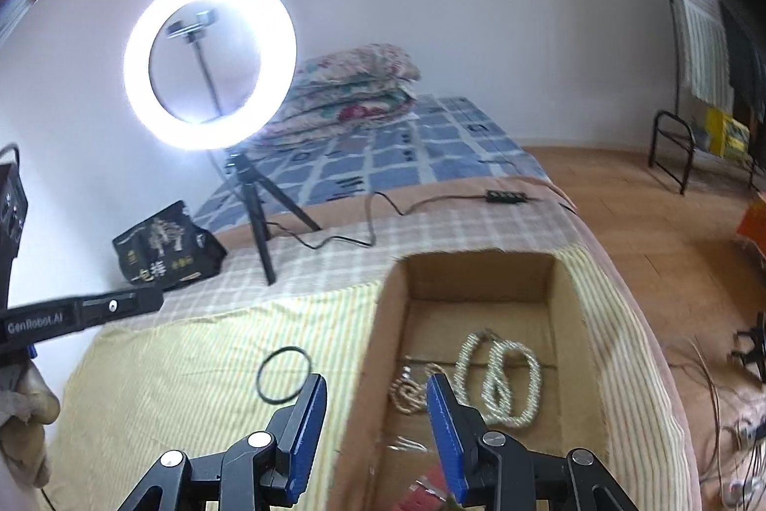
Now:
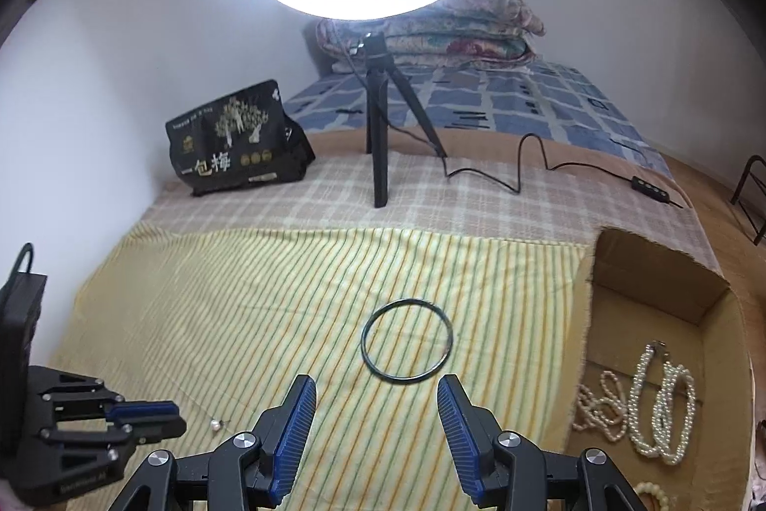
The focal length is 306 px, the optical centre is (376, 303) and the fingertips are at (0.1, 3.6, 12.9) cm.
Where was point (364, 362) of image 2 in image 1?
[258, 394]
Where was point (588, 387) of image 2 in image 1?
[413, 380]
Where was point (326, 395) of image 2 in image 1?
[237, 420]
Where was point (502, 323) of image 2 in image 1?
[345, 349]
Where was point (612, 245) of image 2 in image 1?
[419, 267]
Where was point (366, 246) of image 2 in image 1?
[258, 317]
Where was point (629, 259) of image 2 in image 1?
[440, 273]
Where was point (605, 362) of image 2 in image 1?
[428, 358]
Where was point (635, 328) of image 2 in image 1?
[463, 323]
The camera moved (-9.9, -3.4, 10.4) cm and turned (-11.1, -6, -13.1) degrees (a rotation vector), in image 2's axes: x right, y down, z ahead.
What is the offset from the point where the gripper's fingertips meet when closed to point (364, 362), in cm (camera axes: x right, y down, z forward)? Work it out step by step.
Match in image 1: (258, 394)
Lens distortion: too large to triangulate
Estimated depth ≈ 22.6 cm
Right of the camera = (x - centre x) · depth / focal length = (364 - 376) · 22.6 / 306 = -0.9 cm
Down from the camera = (y - centre y) · depth / focal length = (362 - 303) · 22.6 / 306 = 4.4 cm
Offset = (right, down, depth) - fingertips = (-0.9, 4.4, 22.6) - (0.1, 3.6, 12.9) = (-1.0, 0.8, 9.7) cm
Between the fingers? no
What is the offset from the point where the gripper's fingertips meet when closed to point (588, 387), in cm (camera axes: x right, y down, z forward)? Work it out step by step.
Match in image 1: (413, 380)
Lens distortion: too large to triangulate
Estimated depth ≈ 17.4 cm
Right of the camera ≈ 15.1 cm
Down from the camera ≈ 6.0 cm
Offset = (right, down, depth) - fingertips = (15.1, 6.0, 17.4) - (0.1, 3.6, 12.9) = (15.0, 2.4, 4.5) cm
Between the fingers? no
